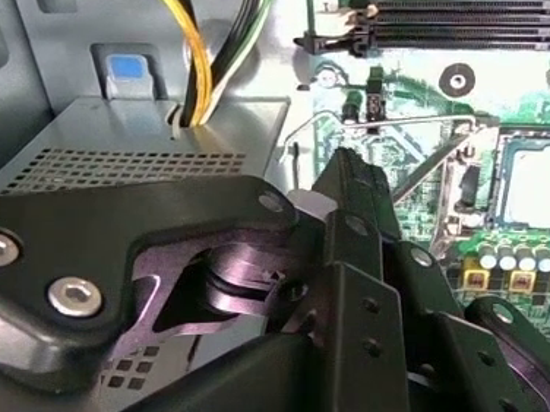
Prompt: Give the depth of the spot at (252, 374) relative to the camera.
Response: Approx. 77 mm.

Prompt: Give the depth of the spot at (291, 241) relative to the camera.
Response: Approx. 116 mm.

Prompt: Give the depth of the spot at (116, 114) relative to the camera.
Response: Approx. 221 mm.

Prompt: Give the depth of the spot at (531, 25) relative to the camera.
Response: Approx. 172 mm.

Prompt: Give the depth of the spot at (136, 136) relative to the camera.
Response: Approx. 206 mm.

